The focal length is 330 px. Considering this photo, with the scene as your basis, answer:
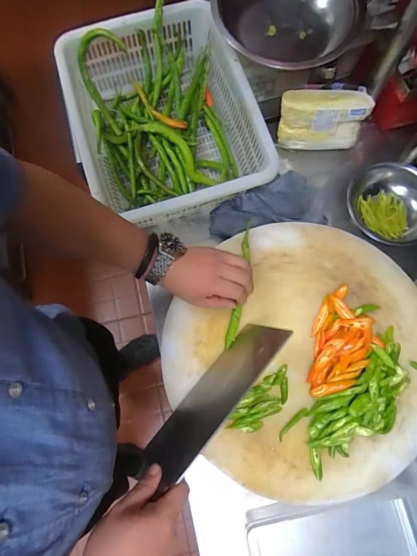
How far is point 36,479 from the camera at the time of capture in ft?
0.797

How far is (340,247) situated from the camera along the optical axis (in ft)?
1.763

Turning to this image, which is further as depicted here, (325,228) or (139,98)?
(139,98)

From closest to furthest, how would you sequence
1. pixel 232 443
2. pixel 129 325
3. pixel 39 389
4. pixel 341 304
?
pixel 39 389
pixel 232 443
pixel 341 304
pixel 129 325

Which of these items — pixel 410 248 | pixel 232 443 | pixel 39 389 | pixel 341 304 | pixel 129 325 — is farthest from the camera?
pixel 129 325

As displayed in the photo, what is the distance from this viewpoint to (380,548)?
0.478 m

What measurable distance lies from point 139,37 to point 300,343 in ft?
1.960

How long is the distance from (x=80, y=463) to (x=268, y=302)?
0.339 meters

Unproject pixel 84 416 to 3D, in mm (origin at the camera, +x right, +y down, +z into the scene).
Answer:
(-124, 139, 320)

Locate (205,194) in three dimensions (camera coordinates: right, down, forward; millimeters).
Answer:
(-6, -128, 534)

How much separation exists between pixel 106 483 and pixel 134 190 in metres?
0.474

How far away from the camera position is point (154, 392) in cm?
128.9

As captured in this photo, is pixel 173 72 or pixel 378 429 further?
pixel 173 72

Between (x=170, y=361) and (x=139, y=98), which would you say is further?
(x=139, y=98)

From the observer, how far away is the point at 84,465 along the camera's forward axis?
0.307 meters

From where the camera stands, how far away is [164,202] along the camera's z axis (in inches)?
21.05

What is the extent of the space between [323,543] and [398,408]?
0.244 metres

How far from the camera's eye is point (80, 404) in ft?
1.052

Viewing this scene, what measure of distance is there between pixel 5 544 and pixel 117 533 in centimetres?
11.1

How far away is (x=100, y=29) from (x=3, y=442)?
0.671 m

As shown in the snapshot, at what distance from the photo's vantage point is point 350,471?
0.447 meters

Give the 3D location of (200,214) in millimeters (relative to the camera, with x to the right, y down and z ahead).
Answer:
(-17, -119, 656)

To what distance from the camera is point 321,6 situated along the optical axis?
1.949 ft
